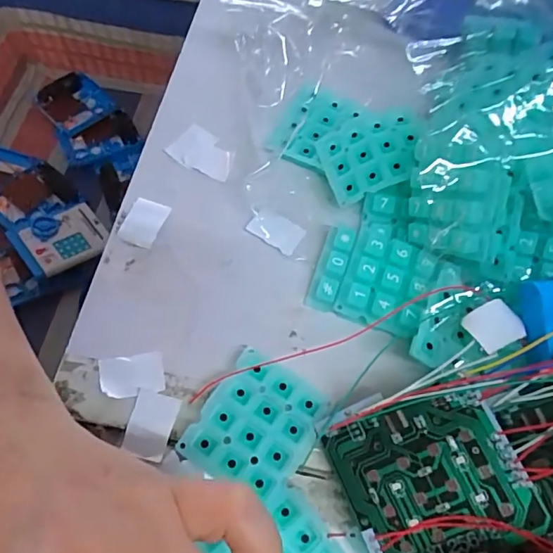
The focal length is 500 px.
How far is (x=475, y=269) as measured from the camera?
255mm

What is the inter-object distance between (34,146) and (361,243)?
985 mm

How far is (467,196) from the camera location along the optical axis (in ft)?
0.80

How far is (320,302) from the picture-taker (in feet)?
0.89

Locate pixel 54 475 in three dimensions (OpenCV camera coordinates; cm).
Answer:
(-6.9, 6.2, 15.6)

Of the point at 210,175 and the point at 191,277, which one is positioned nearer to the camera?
the point at 191,277

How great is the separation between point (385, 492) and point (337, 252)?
0.12m

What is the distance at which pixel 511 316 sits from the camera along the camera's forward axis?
23.9 centimetres

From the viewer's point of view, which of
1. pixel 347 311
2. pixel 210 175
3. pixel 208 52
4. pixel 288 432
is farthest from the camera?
pixel 208 52

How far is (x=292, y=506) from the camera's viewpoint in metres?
0.23

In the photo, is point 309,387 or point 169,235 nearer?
point 309,387

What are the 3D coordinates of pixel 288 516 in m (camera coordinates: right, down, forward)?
(0.005, 0.107, 0.226)

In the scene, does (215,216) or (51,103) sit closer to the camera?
(215,216)

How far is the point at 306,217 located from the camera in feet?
0.98

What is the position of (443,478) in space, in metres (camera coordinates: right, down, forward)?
(0.070, 0.084, 0.211)

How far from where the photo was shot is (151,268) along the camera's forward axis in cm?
27.3

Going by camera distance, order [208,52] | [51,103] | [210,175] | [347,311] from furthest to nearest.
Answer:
[51,103]
[208,52]
[210,175]
[347,311]

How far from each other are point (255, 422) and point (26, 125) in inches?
41.16

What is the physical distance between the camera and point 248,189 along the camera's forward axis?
0.30 metres

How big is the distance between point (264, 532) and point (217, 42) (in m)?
0.31

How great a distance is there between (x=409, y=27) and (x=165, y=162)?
0.17m

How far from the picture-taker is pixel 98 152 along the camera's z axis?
1081mm

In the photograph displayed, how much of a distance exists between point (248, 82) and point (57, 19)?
0.93 meters
